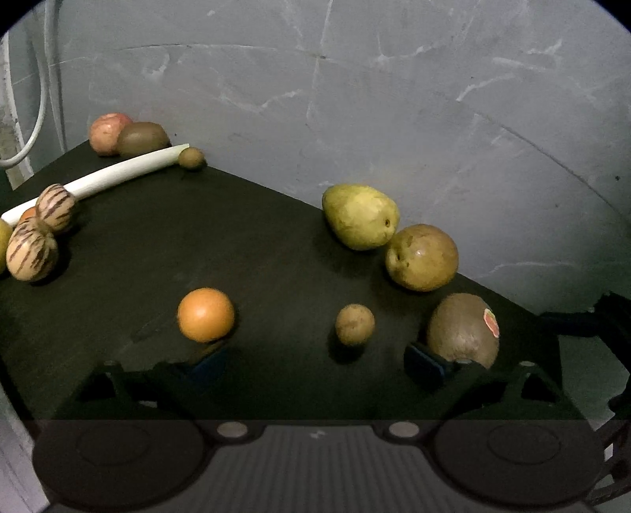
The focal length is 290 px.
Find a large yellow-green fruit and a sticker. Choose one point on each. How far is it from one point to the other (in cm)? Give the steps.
Large yellow-green fruit: pixel (362, 216), depth ≈ 22.6 cm
Sticker: pixel (489, 317), depth ≈ 17.6 cm
Offset across the image ≈ 11.2 cm
Depth offset = 22.6 − 17.6 = 5.0 cm
Straight-line distance = √(offset across the image² + depth offset²) = √(11.2² + 5.0²) = 12.3 cm
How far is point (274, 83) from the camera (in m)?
0.22
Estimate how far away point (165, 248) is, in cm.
22.2
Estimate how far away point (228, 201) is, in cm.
27.5
